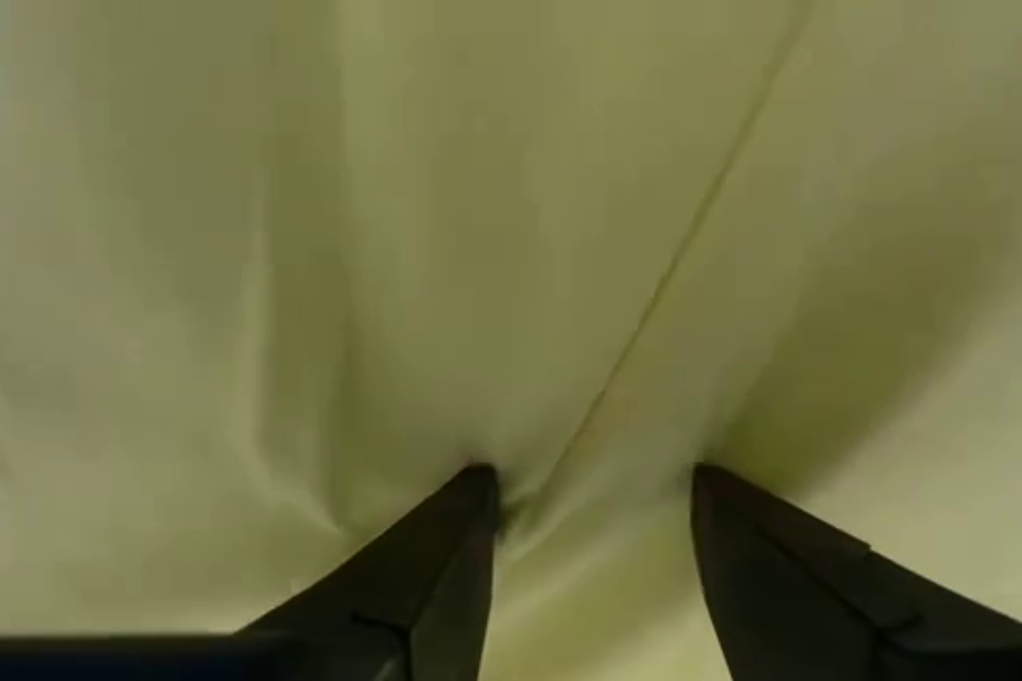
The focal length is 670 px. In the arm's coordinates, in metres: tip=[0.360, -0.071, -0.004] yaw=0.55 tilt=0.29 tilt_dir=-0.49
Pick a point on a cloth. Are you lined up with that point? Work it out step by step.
Cloth: pixel (325, 248)
Spot straight below the gripper: (605, 493)
Offset right in the picture ≈ -0.036 m
Offset up in the picture ≈ 0.046 m
Picture right, in the arm's axes = (cos(yaw), sin(yaw)) = (cos(0.55), sin(0.55)) = (0.853, 0.523)
Picture up, in the arm's axes = (-sin(yaw), cos(yaw)) = (-0.523, 0.853)
Move = offset right × picture right + offset up × picture up = -0.036 × (0.853, 0.523) + 0.046 × (-0.523, 0.853) = (-0.055, 0.020) m
Target = tip + move = (0.360, -0.071) + (-0.055, 0.020) = (0.305, -0.051) m
Distance to move = √((-0.055)² + 0.020²) = 0.059 m
Lined up (within 0.02 m)? 0.059 ≥ 0.02, so no
